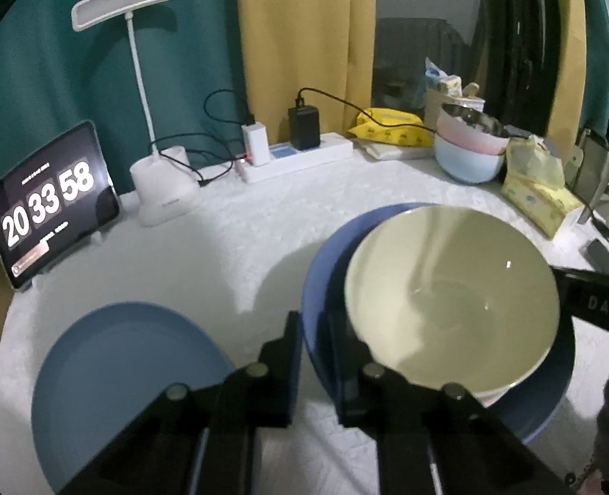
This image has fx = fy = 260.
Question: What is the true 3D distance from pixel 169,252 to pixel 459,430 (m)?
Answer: approx 0.311 m

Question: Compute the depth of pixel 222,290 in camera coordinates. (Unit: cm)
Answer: The depth is 23.7 cm.

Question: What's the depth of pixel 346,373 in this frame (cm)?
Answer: Around 7.7 cm.

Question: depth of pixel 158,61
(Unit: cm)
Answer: 26.8 cm.

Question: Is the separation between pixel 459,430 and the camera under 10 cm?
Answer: Yes

